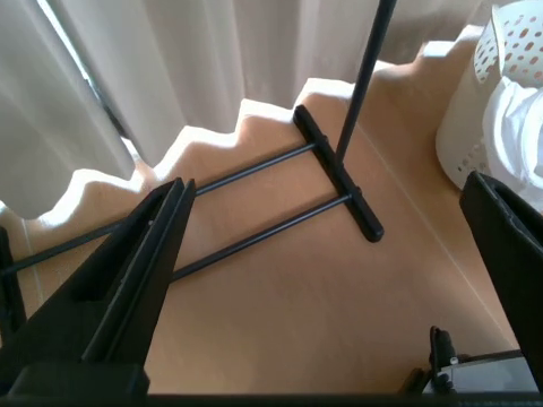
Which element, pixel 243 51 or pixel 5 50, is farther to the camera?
pixel 243 51

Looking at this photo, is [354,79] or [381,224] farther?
[354,79]

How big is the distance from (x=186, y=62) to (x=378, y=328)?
667 mm

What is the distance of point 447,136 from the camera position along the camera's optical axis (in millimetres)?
868

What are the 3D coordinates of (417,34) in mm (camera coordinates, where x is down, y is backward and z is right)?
(-456, -967, 394)

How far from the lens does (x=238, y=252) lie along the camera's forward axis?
84.0 cm

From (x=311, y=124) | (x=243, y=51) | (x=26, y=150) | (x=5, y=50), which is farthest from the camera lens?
(x=311, y=124)

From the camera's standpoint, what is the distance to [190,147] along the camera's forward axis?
3.147ft

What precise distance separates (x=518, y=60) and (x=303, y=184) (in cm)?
61.6

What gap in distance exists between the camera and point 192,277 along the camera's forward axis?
81.6 cm

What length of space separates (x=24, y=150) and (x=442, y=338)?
0.81 m

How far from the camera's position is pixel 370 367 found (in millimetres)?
738

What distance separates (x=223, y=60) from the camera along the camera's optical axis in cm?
75.2

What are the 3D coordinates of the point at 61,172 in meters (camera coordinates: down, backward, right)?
(-0.068, -0.836, -0.453)

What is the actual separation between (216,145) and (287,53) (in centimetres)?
29.3

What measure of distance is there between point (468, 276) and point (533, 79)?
53.7cm

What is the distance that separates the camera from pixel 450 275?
0.82 m

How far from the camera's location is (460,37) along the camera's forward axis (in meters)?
1.13

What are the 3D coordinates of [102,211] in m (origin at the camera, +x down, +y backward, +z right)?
(0.019, -0.880, -0.386)

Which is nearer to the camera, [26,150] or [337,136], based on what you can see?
[26,150]

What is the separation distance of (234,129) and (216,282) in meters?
0.39

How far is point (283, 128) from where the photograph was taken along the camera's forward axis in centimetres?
99.0

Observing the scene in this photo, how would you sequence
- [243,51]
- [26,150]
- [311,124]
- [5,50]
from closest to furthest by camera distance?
[5,50]
[26,150]
[243,51]
[311,124]
